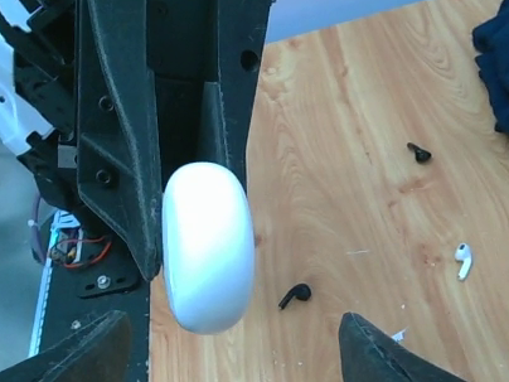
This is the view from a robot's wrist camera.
Longest visible extent of the white charging case? Round it.
0.05 m
The white earbud near 464,256 is how far from the camera? Round it.
0.43 m
How far into the scene is the white charging case, counting from the camera? Round it.
0.12 m
How far off is the white earbud near 464,256 from the white charging case near 209,247? Round it.
0.37 m
